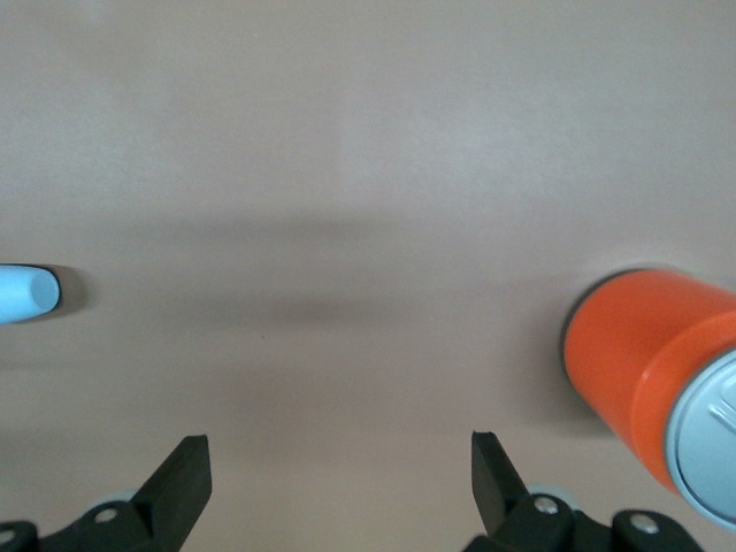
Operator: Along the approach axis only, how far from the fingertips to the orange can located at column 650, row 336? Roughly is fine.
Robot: 21 centimetres
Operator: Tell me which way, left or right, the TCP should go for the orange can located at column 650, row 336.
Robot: Right
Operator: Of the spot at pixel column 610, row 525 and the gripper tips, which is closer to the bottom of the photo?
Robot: The spot at pixel column 610, row 525
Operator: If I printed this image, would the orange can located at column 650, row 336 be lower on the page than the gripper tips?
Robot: No
